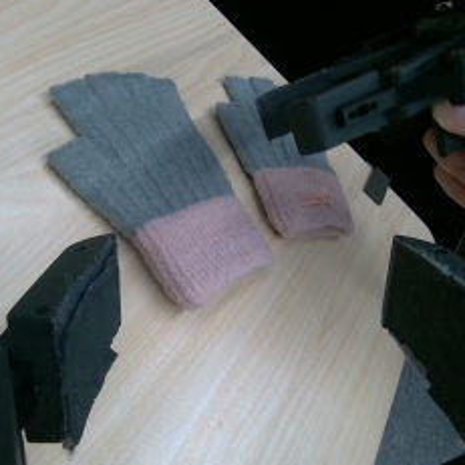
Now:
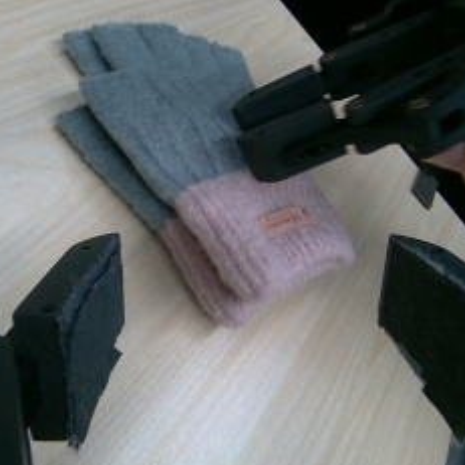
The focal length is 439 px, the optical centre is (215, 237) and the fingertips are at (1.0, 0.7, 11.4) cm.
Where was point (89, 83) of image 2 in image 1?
[72, 126]
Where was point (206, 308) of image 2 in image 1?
[171, 296]
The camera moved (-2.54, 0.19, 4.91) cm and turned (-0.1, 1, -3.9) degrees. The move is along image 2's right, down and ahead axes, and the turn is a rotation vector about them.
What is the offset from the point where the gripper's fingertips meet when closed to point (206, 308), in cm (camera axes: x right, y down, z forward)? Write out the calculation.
In image 1: (171, 296)
Lens distortion: small
With the camera's turn undone = (171, 296) rotated by (0.1, -1, 3.9) degrees = (159, 292)
Disparity in x = 159 - 206 = -47 px
Pixels from centre = 159 - 215 = -56 px
Depth = (focal length * move right - pixels from centre * move ahead) / disparity = (439 * (-2.54) - (-56) * 4.91) / (-47) = (-1115.06 - (-274.96)) / (-47) = -840.1 / (-47) = 17.9 cm
Right of the camera = (x - centre x) * depth / focal length = (206 - 215) * 17.9 / 439 = -0.4 cm
Down from the camera = (y - centre y) * depth / focal length = (308 - 237) * 17.9 / 439 = 2.9 cm
From the fingertips = (right, down, depth) - fingertips = (-0.4, 2.9, 17.9) - (1.0, 0.7, 11.4) = (-1.4, 2.2, 6.5) cm
If I closed now, would that point be between the fingertips? no
